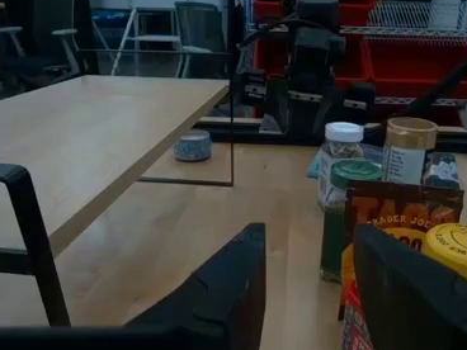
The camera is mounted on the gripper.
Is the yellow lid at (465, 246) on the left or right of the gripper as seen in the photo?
Right.
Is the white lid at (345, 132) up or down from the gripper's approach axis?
It's down.
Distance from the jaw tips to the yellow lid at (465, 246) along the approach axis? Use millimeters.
Looks like 113 millimeters.
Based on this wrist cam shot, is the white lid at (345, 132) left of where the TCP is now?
no
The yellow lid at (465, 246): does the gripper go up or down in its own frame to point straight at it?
Move down.
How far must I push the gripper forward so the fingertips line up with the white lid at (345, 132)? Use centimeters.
Something like 36.0 centimeters.
